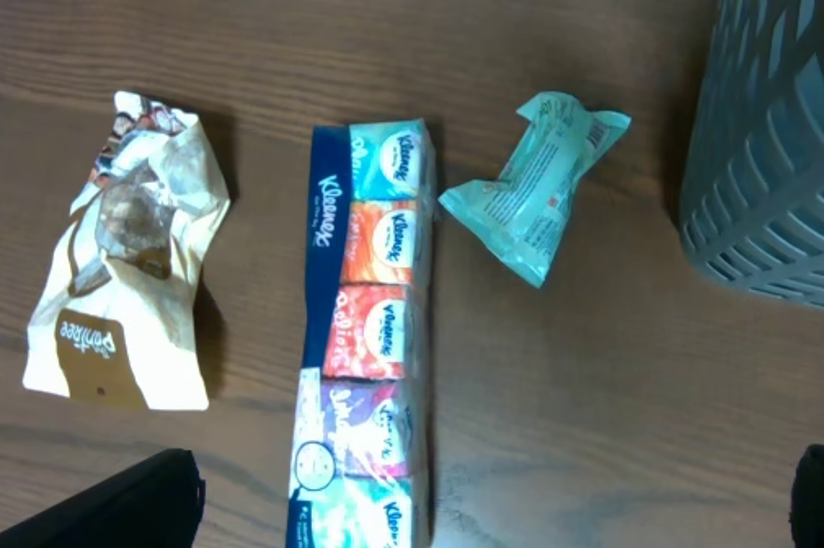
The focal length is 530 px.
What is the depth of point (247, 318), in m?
0.377
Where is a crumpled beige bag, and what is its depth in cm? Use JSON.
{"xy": [132, 260], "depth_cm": 35.2}
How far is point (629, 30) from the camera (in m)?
0.389
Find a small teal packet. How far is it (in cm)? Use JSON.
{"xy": [534, 180], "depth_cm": 33.3}
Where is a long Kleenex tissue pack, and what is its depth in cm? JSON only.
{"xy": [363, 341], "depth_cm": 30.3}
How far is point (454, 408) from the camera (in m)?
0.352
